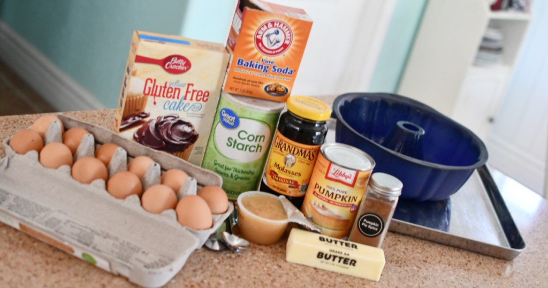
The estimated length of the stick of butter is 12.8cm.
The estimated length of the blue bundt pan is 24.5cm.
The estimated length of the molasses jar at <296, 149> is 13.8cm.
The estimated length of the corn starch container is 14.0cm.
